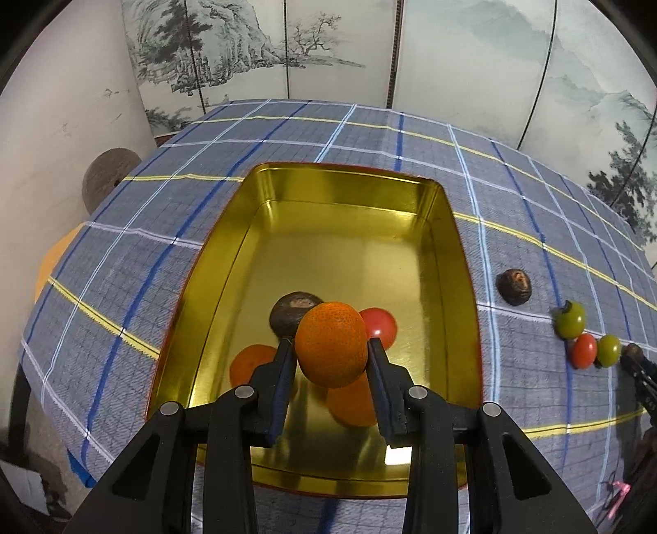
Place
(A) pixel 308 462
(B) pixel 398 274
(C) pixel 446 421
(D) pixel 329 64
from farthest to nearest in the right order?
(D) pixel 329 64
(B) pixel 398 274
(A) pixel 308 462
(C) pixel 446 421

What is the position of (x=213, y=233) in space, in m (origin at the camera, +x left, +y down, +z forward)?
(0.082, -0.031, 0.164)

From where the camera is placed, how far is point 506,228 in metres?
0.247

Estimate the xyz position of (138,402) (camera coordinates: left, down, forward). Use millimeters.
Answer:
(148, 97, 137)

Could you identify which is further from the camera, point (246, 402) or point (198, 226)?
point (198, 226)

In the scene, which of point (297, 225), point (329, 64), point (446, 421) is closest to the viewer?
point (446, 421)

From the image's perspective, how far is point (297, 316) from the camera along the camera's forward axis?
6.08 inches

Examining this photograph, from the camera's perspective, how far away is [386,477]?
0.119 meters

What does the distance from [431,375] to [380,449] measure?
6.3 cm

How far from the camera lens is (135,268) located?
0.681 ft

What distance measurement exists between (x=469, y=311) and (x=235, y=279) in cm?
17.8

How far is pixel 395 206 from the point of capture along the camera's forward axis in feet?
0.792

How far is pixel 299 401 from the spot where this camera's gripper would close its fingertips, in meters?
0.053

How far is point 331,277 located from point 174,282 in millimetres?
143

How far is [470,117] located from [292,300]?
2.909 feet

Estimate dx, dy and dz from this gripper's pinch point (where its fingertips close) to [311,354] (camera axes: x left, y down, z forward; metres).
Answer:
(0.007, -0.003, -0.029)

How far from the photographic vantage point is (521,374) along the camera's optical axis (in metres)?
0.153

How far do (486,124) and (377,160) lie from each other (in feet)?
2.228

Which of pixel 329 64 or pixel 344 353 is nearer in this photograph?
pixel 344 353

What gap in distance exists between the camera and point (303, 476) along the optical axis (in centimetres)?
12.0

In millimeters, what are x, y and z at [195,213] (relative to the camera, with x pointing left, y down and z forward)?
(151, -72, 250)

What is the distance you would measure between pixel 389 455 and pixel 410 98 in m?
0.913

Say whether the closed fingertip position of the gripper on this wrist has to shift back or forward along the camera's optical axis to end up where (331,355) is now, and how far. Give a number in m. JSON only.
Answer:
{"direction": "back", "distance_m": 0.031}

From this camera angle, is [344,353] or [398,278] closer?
[344,353]

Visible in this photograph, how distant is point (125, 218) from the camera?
25.3 cm

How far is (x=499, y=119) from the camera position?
23.13 inches

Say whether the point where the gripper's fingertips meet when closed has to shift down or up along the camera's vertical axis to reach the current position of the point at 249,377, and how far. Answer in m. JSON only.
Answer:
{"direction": "down", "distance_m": 0.021}
